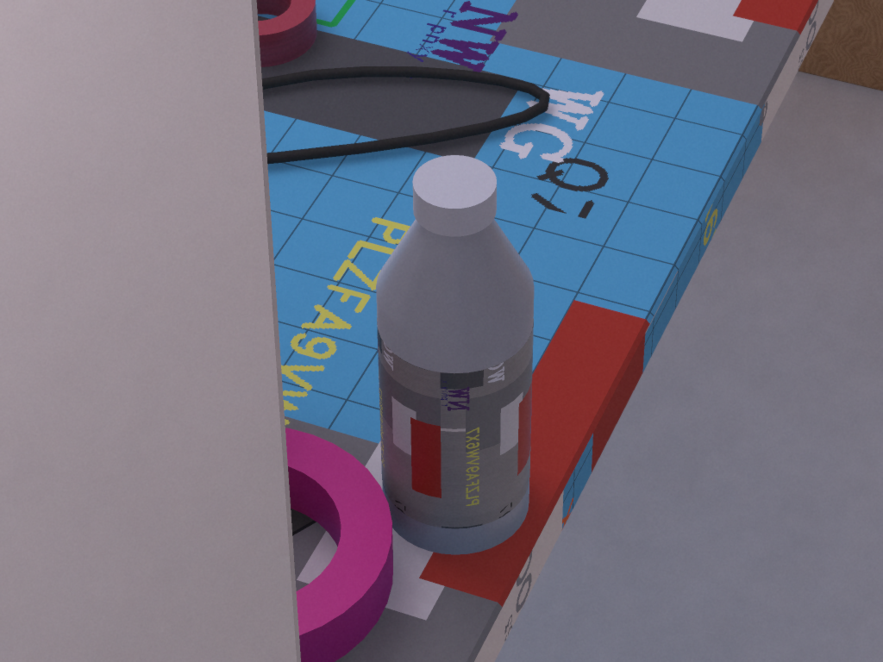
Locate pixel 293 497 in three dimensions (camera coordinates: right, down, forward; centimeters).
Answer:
(-5.9, 6.6, 102.0)

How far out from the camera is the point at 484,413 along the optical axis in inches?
37.78

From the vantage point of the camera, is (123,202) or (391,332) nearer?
(123,202)

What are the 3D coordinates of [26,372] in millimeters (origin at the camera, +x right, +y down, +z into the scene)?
(-104, 10, 644)

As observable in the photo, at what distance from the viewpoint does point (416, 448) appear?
975 mm

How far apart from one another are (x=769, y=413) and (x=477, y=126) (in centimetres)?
100.3

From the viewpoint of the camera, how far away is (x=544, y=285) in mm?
1125

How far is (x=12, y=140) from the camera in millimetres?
598

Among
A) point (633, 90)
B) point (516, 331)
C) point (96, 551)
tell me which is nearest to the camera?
point (96, 551)

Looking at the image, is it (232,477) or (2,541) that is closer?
(2,541)

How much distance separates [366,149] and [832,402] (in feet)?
3.439

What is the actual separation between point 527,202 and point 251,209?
0.508 metres

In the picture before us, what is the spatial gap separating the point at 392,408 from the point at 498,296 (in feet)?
0.228

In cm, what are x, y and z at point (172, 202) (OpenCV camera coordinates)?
(-6.8, -3.2, 64.6)

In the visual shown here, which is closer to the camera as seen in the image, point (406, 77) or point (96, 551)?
point (96, 551)

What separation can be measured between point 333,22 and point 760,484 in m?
0.922

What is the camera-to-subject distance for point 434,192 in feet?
3.000

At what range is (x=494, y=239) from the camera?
93.0cm

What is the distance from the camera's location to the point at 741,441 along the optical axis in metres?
2.127

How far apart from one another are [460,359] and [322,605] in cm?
10.6

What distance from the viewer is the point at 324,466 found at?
3.311 ft

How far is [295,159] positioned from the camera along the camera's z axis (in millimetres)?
1183

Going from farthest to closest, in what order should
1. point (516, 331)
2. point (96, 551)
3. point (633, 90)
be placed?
point (633, 90) > point (516, 331) > point (96, 551)
